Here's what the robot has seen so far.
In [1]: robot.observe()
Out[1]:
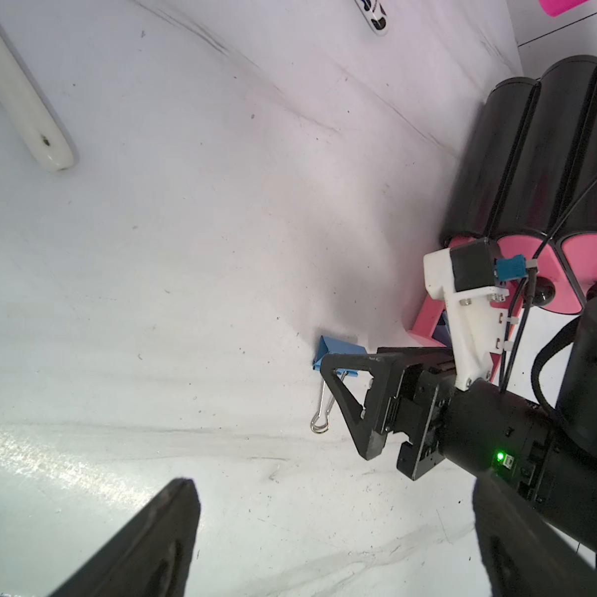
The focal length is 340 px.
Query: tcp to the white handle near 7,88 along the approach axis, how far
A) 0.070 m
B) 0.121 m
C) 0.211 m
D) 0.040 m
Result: B
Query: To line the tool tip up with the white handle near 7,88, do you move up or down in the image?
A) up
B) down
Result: A
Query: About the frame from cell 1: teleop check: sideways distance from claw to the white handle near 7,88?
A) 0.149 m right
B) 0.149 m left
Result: B
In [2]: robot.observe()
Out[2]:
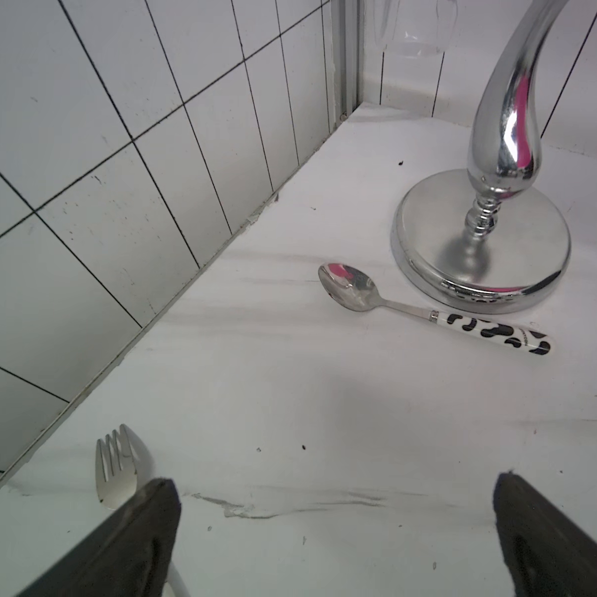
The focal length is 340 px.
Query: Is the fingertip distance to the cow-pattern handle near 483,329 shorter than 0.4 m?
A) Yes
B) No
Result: A
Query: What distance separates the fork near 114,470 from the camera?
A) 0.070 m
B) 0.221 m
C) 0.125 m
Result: B
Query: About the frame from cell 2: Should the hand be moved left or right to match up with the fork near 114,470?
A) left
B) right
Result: A
